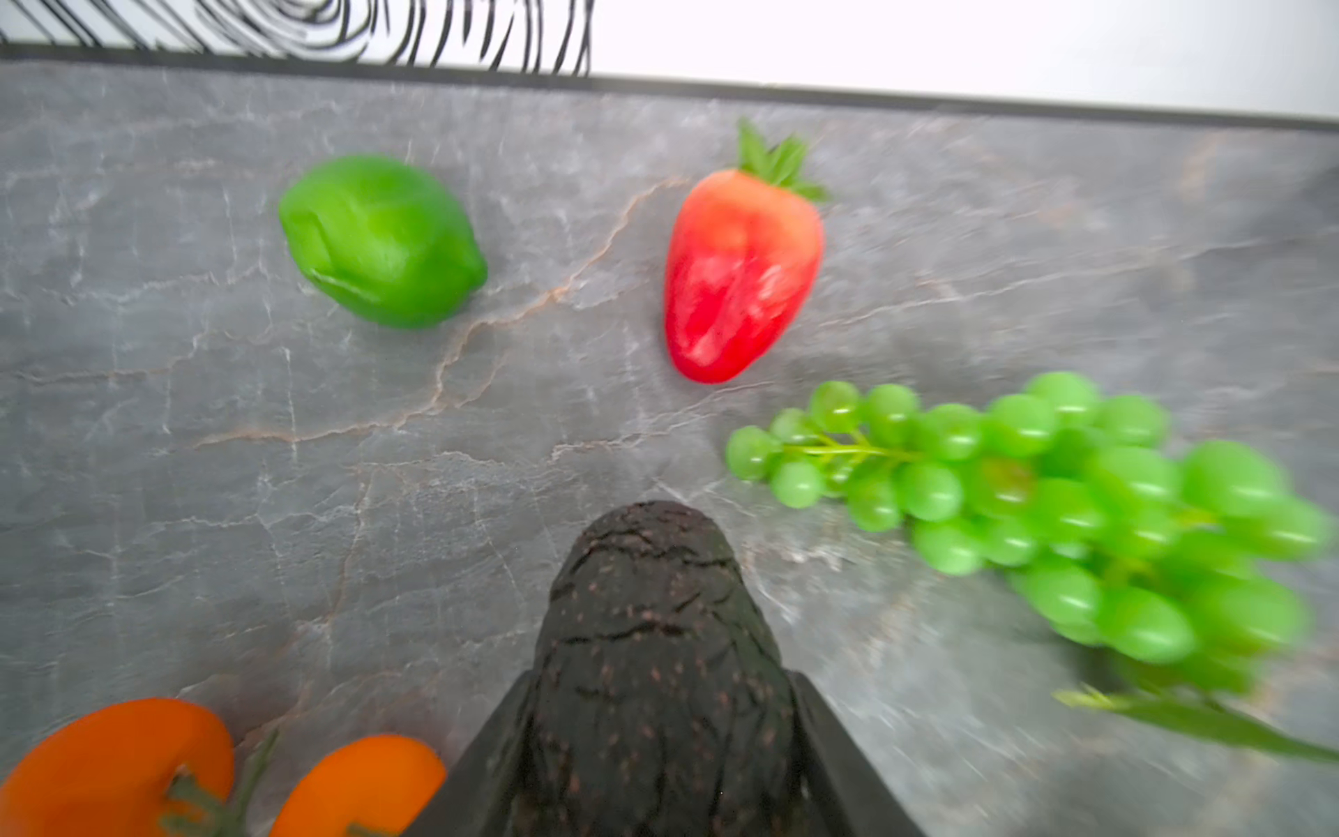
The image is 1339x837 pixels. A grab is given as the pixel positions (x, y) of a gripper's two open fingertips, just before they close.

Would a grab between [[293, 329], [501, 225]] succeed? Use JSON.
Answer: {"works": true}

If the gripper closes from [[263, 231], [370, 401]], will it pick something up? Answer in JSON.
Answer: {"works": false, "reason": "slips"}

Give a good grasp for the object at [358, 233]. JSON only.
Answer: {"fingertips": [[294, 320], [496, 225]]}

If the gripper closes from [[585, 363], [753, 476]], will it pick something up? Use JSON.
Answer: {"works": false, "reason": "misses"}

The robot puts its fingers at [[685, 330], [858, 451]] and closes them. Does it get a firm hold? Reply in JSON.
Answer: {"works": false, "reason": "finger_hits_object"}

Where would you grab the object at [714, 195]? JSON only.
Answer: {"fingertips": [[649, 235], [817, 331]]}

